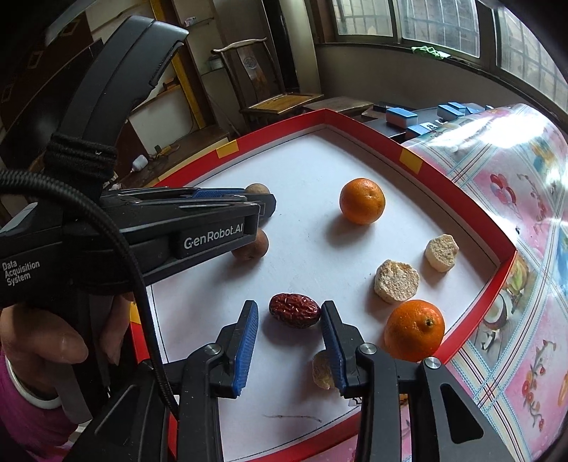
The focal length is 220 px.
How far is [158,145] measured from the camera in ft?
4.787

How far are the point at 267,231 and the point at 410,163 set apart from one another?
0.478 ft

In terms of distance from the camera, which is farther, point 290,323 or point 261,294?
point 261,294

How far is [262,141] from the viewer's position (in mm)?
230

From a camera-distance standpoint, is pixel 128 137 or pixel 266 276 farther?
pixel 128 137

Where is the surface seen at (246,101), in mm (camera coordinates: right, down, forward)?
(-277, -1059, 1254)

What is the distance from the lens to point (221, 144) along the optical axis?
1362 mm

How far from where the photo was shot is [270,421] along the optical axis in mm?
100

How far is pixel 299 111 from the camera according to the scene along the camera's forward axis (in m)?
1.144

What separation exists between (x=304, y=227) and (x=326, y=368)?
102mm

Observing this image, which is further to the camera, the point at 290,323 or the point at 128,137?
the point at 128,137

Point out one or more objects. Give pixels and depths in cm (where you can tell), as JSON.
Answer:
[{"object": "wrinkled red date", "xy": [294, 310], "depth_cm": 11.6}, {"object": "glossy patterned cloth", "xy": [514, 199]}]

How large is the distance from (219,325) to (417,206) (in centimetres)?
18.2

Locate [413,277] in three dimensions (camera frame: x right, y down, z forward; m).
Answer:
(0.077, 0.015, 0.116)

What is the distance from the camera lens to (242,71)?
1.074 metres

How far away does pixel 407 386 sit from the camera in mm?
62

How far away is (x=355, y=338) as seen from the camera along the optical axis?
86 mm
